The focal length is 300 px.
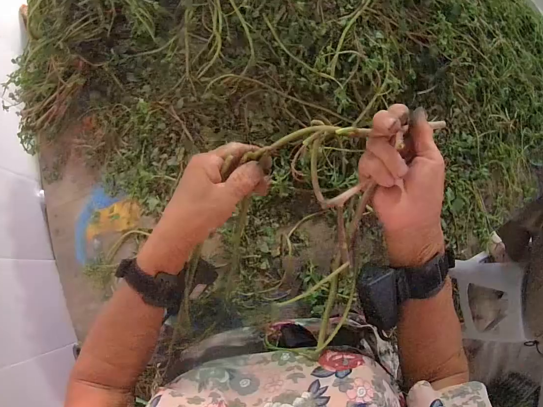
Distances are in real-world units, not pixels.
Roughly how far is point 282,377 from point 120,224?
1.051 feet

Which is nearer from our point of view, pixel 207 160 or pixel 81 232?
pixel 207 160

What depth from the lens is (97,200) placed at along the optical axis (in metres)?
0.422

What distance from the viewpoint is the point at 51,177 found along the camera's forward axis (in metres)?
0.424

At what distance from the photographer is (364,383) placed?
222 millimetres

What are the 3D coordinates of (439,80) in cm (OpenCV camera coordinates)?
(29.4, -19.7, 42.5)

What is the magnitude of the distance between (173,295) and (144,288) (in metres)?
0.036

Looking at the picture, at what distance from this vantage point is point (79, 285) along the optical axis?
39.6 centimetres

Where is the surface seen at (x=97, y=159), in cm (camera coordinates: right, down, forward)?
(-28.0, -7.1, 43.0)

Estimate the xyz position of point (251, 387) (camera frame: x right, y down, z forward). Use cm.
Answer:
(-1.1, 17.2, 24.5)

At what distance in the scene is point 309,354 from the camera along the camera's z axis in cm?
26.8

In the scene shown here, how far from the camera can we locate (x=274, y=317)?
0.396 m

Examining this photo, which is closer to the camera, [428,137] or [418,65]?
[428,137]

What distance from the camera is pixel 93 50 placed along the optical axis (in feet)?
1.282

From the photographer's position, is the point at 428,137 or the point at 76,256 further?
the point at 76,256

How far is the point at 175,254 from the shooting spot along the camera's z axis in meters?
0.258

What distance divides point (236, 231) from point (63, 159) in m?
0.329

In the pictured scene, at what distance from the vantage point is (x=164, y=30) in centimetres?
40.3

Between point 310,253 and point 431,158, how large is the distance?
0.721 ft

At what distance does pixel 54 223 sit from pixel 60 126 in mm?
179

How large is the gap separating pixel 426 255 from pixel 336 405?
150 mm
